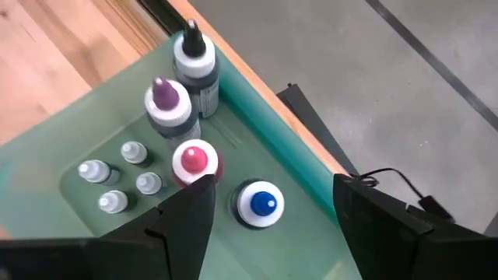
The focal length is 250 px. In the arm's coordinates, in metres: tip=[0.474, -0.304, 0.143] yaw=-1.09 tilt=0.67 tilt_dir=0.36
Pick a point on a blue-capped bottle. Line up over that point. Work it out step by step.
Blue-capped bottle: pixel (261, 204)
Spot straight below the gripper: (265, 193)
Error right in the picture ~ -0.002 m
Error up in the picture ~ -0.007 m
Picture right, in the arm's axes = (cos(yaw), sin(yaw)) = (cos(-1.09), sin(-1.09)) = (0.462, -0.887)
Picture up, in the arm's axes = (-sin(yaw), cos(yaw)) = (0.887, 0.462)
Move = error right * picture right + error up * picture up = -0.002 * (0.462, -0.887) + (-0.007) * (0.887, 0.462) = (-0.007, -0.001) m
New position = tip + move = (0.474, -0.304) + (-0.007, -0.001) = (0.467, -0.305) m
Distance to move = sqrt((-0.007)**2 + (-0.001)**2) = 0.007 m
Lined up to begin with (within 0.02 m)? 0.007 < 0.02, so yes
